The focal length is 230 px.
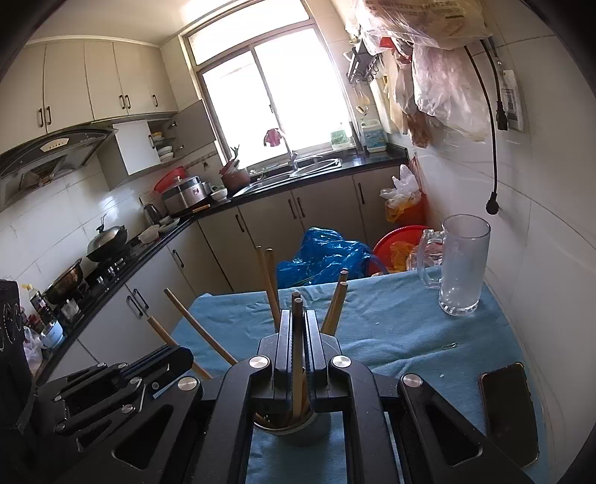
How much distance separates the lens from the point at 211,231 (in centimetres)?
154.1

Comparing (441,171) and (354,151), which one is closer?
(441,171)

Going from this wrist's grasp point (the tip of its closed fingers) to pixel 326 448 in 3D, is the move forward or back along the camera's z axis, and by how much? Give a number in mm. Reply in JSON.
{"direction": "forward", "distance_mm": 77}

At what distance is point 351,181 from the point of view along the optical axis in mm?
1208

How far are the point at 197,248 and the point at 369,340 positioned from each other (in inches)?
55.37

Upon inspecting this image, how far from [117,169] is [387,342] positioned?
1.79 meters

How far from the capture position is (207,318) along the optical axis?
51.0 cm

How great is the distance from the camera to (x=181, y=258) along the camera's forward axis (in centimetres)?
132.3

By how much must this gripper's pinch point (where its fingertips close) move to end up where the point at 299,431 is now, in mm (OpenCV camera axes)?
(5, 141, 54)

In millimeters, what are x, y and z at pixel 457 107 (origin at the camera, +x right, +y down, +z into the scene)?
(355, -324, 318)

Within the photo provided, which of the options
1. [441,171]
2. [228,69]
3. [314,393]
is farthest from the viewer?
[228,69]

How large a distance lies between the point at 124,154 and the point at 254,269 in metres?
1.30

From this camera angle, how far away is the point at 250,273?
1685 millimetres

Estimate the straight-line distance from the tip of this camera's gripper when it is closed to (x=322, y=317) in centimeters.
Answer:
30.0

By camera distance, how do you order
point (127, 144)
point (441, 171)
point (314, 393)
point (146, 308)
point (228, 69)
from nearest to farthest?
point (314, 393), point (441, 171), point (146, 308), point (127, 144), point (228, 69)

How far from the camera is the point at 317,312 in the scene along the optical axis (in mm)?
431

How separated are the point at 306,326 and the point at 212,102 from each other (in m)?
2.20

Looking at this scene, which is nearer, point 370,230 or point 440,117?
point 440,117

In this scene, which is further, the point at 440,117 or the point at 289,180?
the point at 289,180

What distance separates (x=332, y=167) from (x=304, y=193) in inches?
9.10

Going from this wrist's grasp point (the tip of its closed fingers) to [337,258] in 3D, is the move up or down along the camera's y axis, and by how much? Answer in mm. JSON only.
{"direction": "up", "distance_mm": 32}

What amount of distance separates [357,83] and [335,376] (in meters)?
1.76

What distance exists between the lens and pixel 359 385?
0.07 m

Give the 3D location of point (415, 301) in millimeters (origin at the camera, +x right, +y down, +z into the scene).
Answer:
(222, 81, 367)

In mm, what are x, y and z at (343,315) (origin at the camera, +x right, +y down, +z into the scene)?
(91, 107, 402)

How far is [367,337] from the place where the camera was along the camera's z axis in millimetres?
342

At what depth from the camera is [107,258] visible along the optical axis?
39.67 inches
